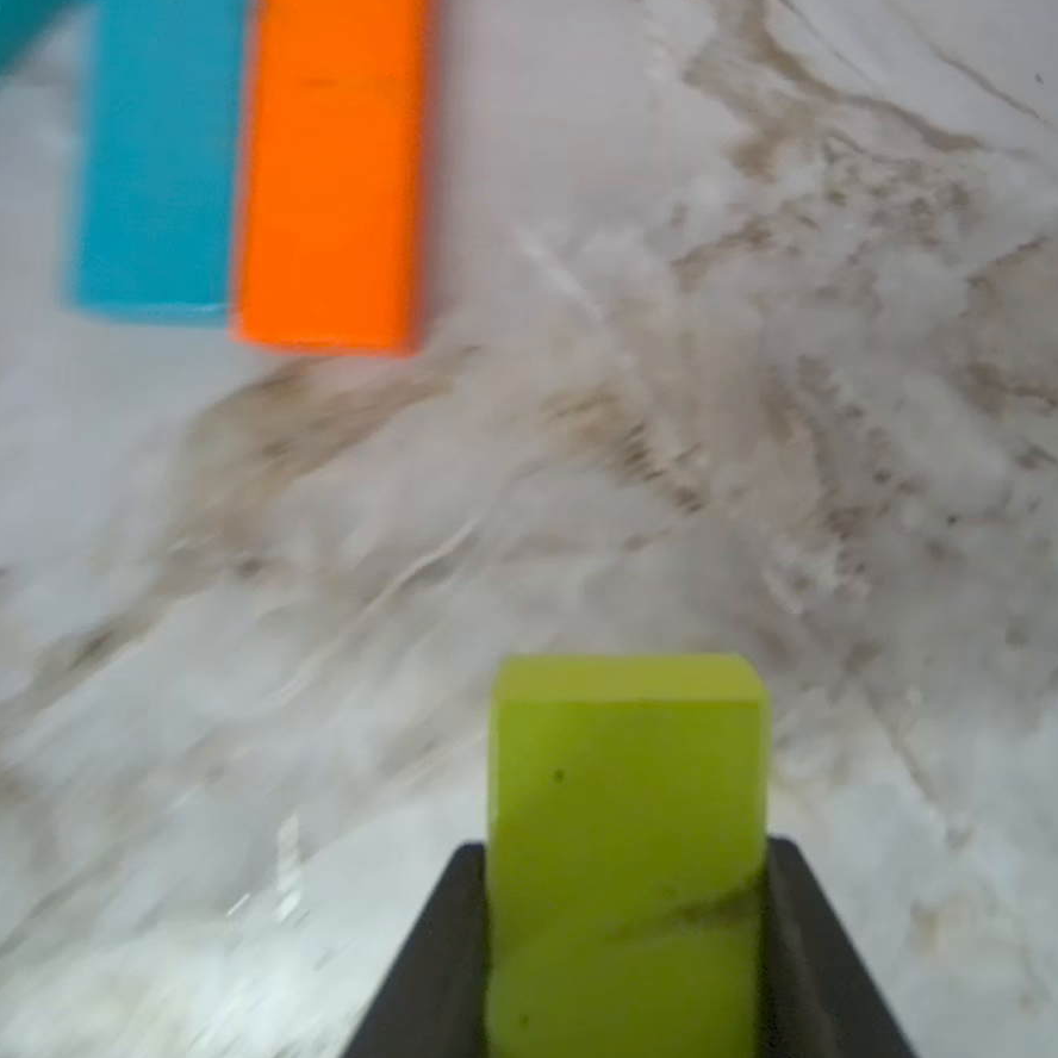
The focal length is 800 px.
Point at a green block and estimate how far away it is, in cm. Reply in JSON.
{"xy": [632, 742], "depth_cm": 8.4}
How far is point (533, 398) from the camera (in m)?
0.153
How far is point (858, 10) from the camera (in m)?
0.160
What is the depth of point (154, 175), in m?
0.140
